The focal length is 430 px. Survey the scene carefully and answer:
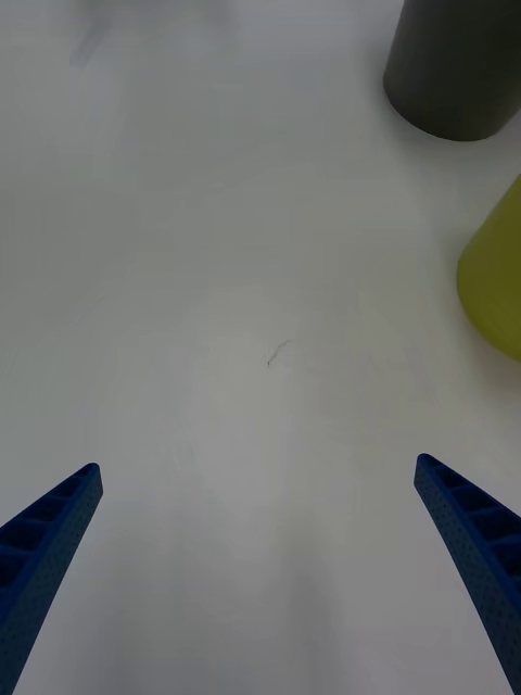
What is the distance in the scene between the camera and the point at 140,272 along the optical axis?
1.248ft

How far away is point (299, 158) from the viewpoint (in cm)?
45.1

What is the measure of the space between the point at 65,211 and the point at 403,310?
0.33 m

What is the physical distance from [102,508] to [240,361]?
152 mm

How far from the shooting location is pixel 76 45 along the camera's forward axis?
0.47 m

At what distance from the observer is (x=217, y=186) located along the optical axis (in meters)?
0.42

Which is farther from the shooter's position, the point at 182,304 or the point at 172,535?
the point at 182,304

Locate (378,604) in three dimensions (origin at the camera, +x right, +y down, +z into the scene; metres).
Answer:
(0.087, 0.180, 0.300)

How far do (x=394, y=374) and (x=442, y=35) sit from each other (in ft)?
1.06

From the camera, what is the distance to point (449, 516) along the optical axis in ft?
0.44

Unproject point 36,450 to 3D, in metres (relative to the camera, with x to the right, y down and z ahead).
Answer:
(-0.161, 0.073, 0.310)

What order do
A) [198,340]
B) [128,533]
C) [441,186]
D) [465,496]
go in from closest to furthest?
1. [465,496]
2. [128,533]
3. [198,340]
4. [441,186]

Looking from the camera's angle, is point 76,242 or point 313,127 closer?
point 76,242

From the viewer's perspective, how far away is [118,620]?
0.28 metres

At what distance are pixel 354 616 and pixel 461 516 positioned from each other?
215 millimetres

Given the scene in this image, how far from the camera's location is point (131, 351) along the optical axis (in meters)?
0.35

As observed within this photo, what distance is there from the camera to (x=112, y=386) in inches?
13.30

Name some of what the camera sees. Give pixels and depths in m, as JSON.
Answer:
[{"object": "gray bin", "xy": [456, 65], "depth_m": 0.414}]
